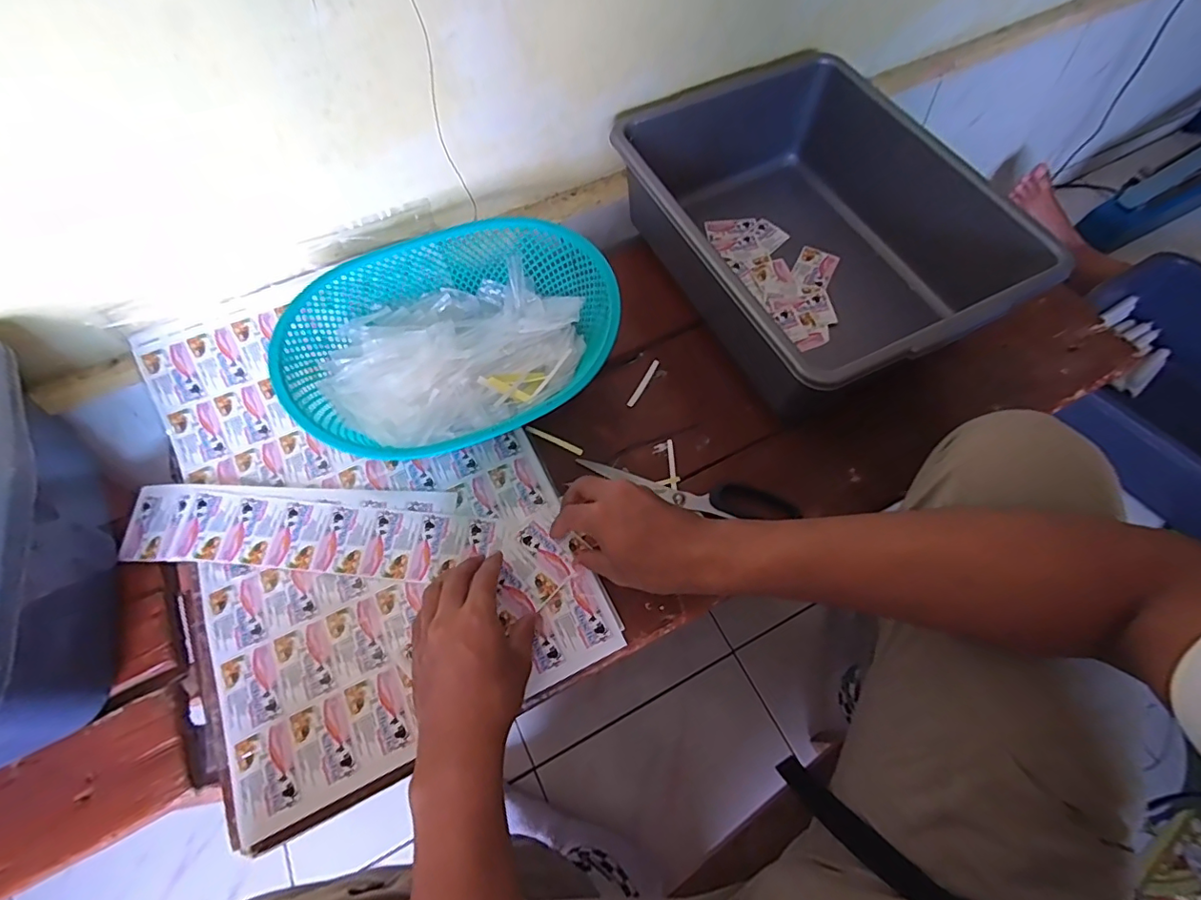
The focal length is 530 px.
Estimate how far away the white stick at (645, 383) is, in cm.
58.2
